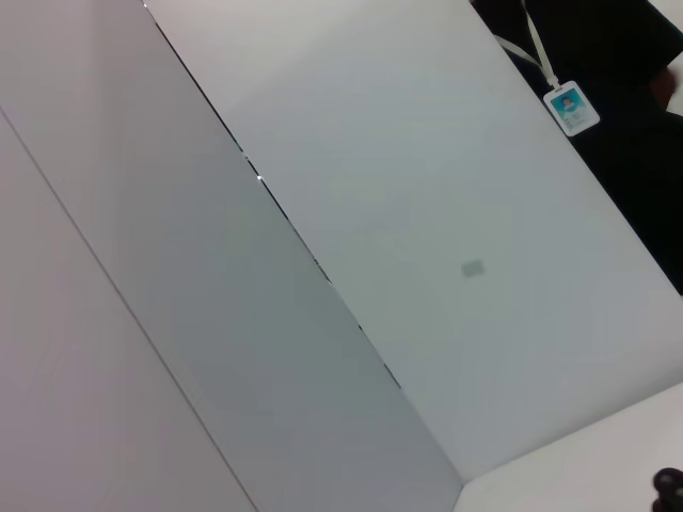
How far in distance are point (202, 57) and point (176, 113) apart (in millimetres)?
153

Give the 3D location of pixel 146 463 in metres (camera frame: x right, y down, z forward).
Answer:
(-0.162, 0.177, 0.567)

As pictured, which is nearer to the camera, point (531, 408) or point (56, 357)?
point (56, 357)

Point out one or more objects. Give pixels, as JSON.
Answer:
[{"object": "badge", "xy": [570, 108]}]

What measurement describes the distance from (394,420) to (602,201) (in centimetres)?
41.9

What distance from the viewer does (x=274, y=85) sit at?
1012 mm

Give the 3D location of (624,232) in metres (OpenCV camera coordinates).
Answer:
(0.390, -0.036, 0.882)

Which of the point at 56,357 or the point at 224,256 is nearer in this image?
the point at 56,357

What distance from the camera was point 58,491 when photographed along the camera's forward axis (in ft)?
1.615

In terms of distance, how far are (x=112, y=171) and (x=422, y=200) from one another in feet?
1.429

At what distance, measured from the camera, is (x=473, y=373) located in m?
0.965

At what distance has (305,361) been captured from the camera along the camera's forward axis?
2.772 feet

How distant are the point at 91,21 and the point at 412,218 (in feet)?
1.721

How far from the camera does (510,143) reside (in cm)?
91.1

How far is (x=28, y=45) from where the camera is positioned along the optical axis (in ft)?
2.523

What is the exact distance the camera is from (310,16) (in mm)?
982

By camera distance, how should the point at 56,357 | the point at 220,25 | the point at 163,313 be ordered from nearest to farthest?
the point at 56,357
the point at 163,313
the point at 220,25

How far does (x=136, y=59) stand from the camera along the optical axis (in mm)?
935
